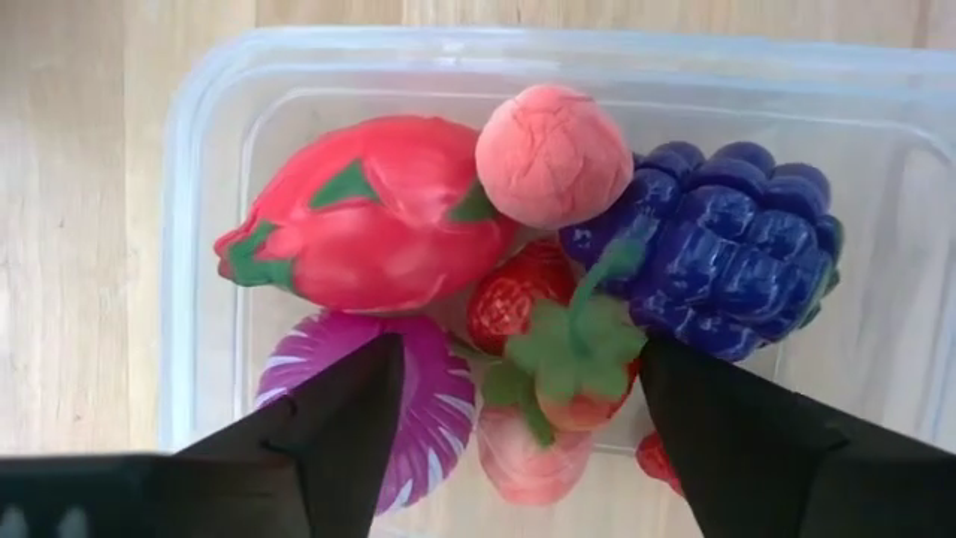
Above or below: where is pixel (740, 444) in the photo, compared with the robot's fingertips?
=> below
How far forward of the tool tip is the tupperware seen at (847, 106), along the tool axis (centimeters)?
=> 4.1
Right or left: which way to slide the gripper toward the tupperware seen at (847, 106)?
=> right
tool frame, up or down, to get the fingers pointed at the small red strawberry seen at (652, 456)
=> down
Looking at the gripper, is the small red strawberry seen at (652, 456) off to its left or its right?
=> right
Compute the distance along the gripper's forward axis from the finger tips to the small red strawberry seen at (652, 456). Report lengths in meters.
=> 0.012
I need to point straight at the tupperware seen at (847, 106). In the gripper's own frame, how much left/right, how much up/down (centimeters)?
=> 8.9 right / 5.4 up
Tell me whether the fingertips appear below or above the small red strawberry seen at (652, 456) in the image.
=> above
